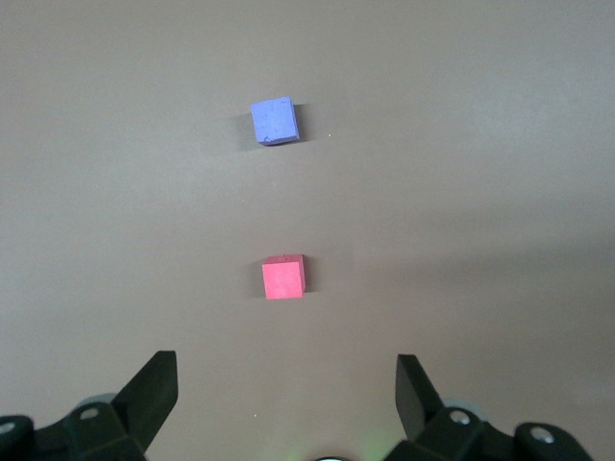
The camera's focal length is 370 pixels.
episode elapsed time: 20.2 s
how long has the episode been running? The episode has been running for 20.2 s.
how far away is the spot at pixel (539, 115) from the camera in this shot
[millimetres] A rough figure will do. 591 millimeters
How long would a straight line from the spot at pixel (0, 151) to the pinkish-red cube located at (283, 279) be, in millimetres? A rough figure will do. 551 millimeters
Which lies at the greater depth: the pinkish-red cube located at (283, 279) or the spot at pixel (16, 334)? the spot at pixel (16, 334)
Report the depth value at the spot at pixel (179, 439). [millimetres] A rough figure will do. 715 millimeters
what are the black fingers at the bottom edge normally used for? gripping and picking up objects
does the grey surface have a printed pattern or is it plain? plain, no printed pattern
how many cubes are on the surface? There are two cubes on the surface.
